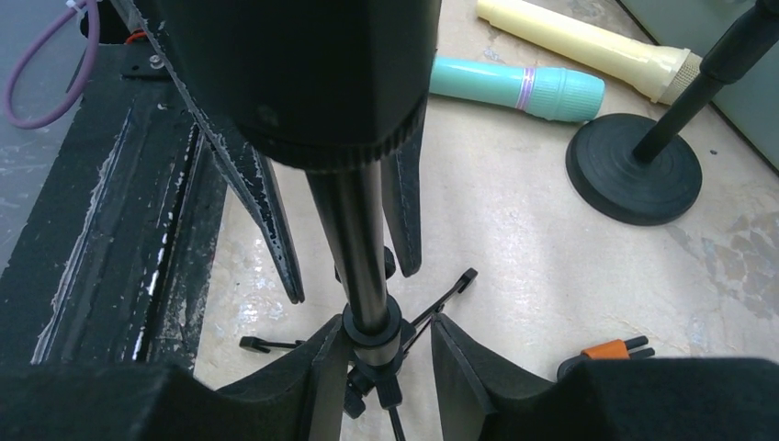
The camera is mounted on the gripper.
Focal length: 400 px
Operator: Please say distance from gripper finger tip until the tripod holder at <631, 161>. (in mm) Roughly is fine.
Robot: The tripod holder at <631, 161> is located 283 millimeters from the end effector's fingertips.
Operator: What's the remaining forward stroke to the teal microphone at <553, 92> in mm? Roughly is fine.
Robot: For the fingertips to be even with the teal microphone at <553, 92>, the arm must advance 245 millimeters.
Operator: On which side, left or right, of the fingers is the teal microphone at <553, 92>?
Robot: From the hand's current position, the teal microphone at <553, 92> is to the right.
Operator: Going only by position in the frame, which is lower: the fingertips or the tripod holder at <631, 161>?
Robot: In the frame, the fingertips appear lower than the tripod holder at <631, 161>.
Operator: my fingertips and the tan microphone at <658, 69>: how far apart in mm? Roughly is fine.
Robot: The gap between the jaw tips and the tan microphone at <658, 69> is about 365 millimeters.
